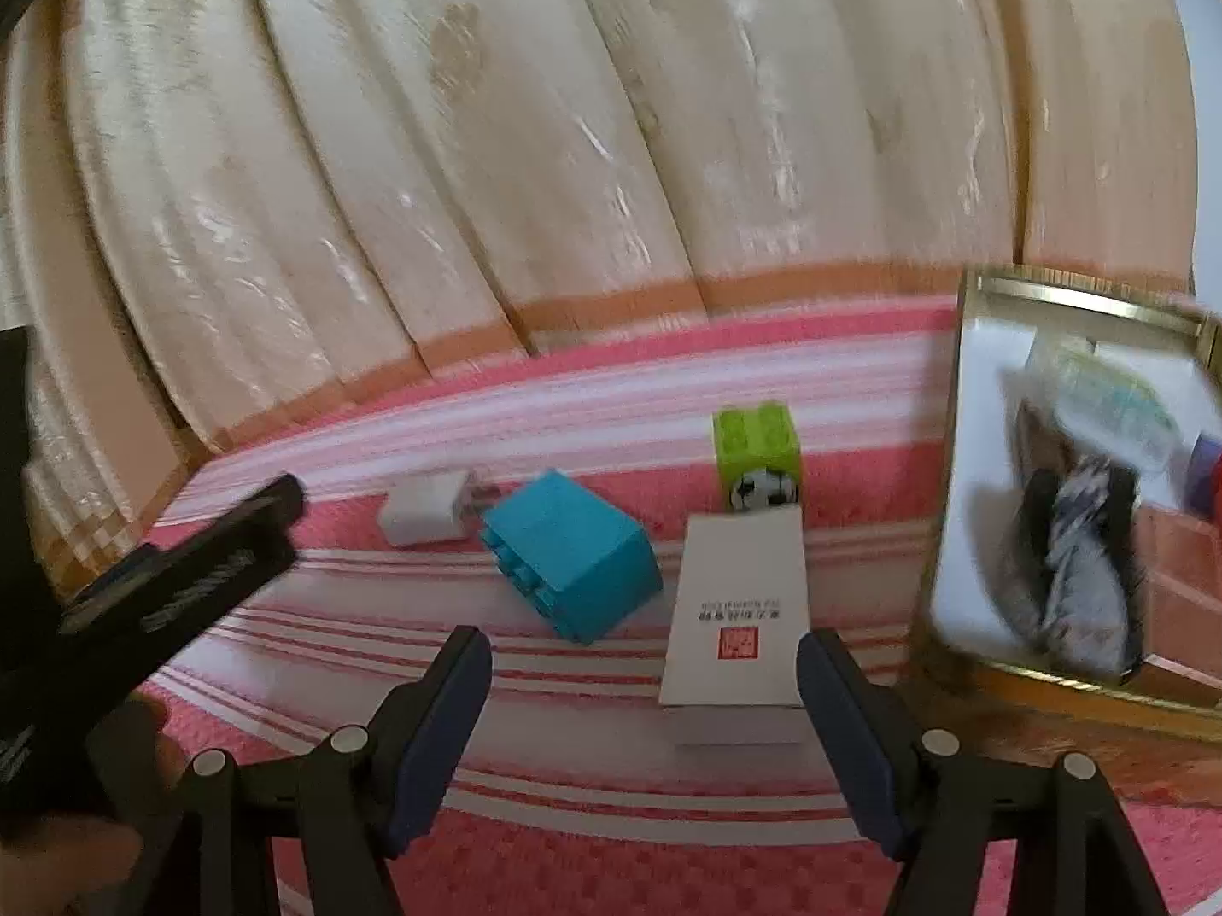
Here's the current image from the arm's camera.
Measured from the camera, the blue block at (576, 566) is 17.2 centimeters away.
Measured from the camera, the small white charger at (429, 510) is 24.0 centimeters away.
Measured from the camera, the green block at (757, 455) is 18.6 centimeters away.
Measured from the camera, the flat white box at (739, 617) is 14.6 centimeters away.
